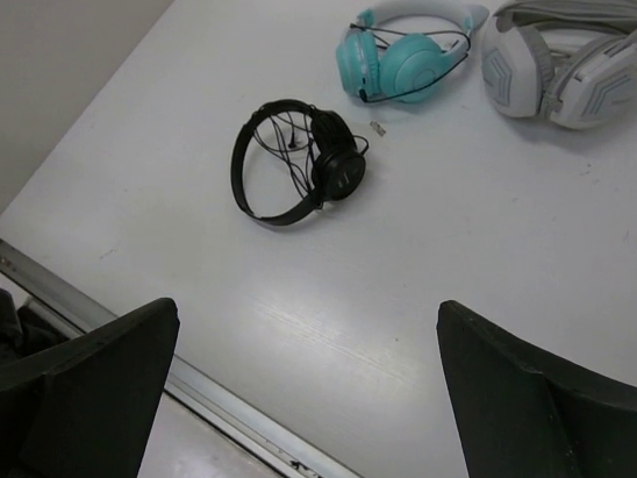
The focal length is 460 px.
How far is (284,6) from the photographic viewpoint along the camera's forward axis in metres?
0.792

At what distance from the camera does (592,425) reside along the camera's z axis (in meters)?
0.062

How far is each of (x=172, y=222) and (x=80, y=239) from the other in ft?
0.522

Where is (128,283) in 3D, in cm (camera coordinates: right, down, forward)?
(-26.1, 6.1, 62.6)

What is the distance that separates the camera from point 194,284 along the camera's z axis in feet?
1.945

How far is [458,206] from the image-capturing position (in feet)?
1.751

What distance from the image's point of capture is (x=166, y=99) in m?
0.772

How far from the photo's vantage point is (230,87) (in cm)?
74.1

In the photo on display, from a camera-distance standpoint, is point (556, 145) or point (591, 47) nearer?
point (591, 47)

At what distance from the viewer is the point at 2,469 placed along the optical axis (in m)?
0.069

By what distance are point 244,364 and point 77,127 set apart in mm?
562

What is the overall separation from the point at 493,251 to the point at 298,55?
0.443 m

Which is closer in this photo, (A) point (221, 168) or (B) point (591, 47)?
(B) point (591, 47)

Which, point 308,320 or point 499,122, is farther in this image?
point 499,122

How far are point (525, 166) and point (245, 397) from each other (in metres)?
0.417

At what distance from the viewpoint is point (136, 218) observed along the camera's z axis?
674mm

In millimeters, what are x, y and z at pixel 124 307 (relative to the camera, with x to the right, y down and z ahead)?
(-260, 92, 610)

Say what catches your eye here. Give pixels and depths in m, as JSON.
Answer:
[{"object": "small loose plug", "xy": [379, 127], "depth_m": 0.619}]
